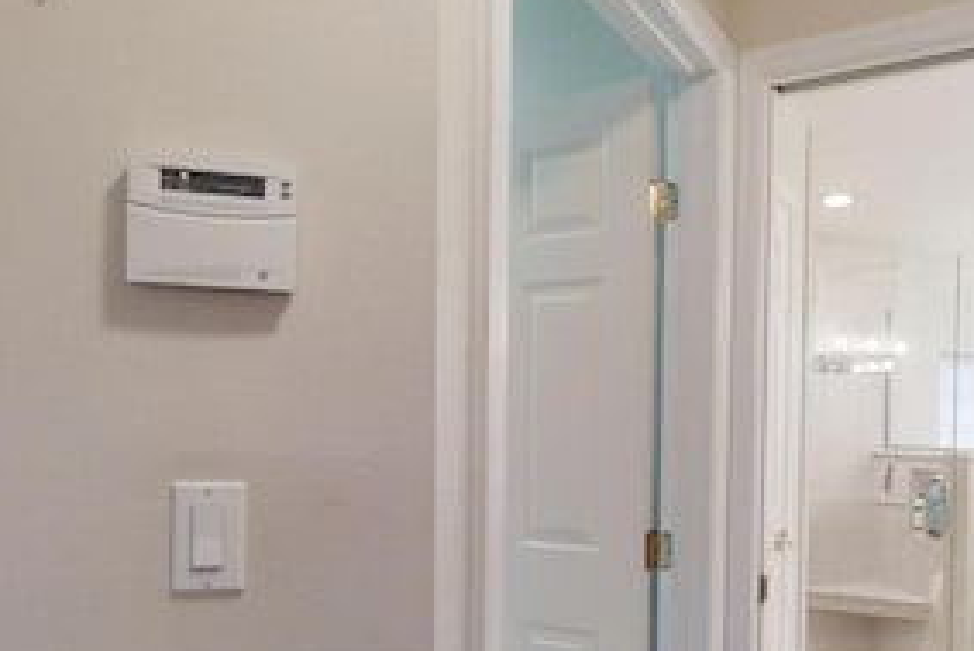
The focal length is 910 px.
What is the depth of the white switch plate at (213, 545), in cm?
97.3
